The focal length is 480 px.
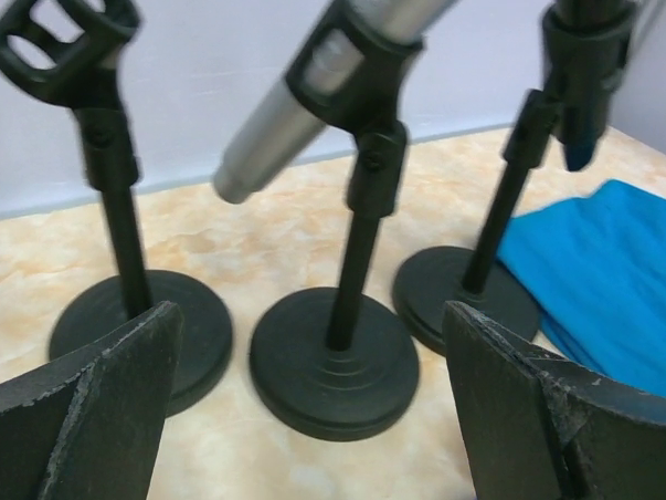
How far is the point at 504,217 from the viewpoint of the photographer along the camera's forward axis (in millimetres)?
315

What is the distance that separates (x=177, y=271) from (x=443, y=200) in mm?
280

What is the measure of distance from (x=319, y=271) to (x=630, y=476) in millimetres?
324

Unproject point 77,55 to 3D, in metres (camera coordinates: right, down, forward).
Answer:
(-0.093, -0.070, 0.169)

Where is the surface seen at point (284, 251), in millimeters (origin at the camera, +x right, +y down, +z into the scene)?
(-41, 2, 395)

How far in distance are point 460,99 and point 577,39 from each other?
15.57 inches

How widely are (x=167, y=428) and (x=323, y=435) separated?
89 millimetres

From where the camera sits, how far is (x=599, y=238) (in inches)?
17.69

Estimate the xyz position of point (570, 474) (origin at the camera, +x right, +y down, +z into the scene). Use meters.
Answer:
(0.039, 0.037, 0.079)

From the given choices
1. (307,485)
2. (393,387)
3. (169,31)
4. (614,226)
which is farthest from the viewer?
(614,226)

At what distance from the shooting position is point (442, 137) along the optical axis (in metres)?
0.628

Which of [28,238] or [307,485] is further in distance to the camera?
[28,238]

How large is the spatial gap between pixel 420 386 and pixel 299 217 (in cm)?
18.9

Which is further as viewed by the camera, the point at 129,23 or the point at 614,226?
the point at 614,226

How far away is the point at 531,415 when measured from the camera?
92 mm

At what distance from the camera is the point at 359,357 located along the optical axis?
0.987ft

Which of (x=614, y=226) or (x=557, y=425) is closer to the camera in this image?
(x=557, y=425)

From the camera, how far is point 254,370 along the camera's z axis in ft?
0.953

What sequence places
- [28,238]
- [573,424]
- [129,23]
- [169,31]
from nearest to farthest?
[573,424] < [129,23] < [28,238] < [169,31]

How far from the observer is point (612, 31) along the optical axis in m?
0.239

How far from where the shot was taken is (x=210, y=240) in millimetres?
391

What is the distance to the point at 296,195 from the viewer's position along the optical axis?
0.460 metres

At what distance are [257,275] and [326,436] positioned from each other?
0.140 metres
